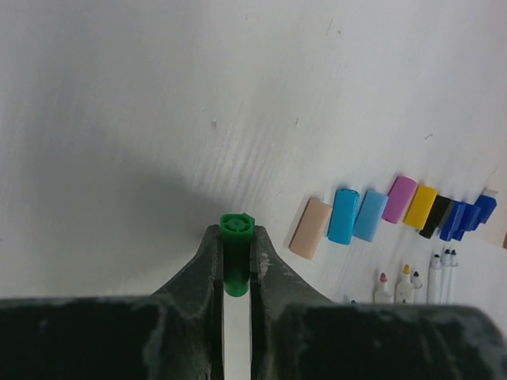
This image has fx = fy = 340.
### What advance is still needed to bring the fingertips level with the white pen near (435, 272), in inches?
1.9

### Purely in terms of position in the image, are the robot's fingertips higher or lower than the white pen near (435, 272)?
higher

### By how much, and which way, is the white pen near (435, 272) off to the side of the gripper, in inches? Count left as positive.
-6.7

